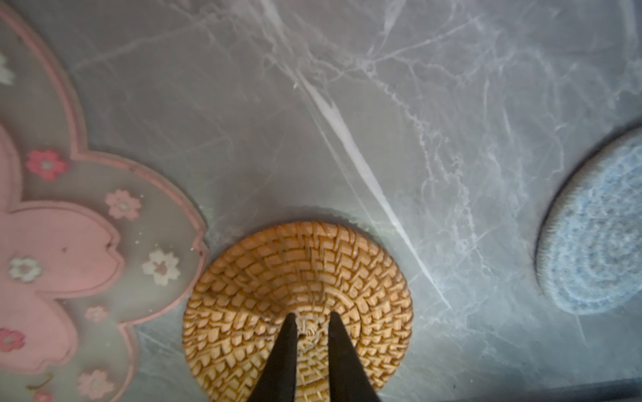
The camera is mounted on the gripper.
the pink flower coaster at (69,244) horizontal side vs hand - left
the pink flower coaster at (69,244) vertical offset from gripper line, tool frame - 4 cm up
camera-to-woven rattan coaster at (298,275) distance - 10 cm
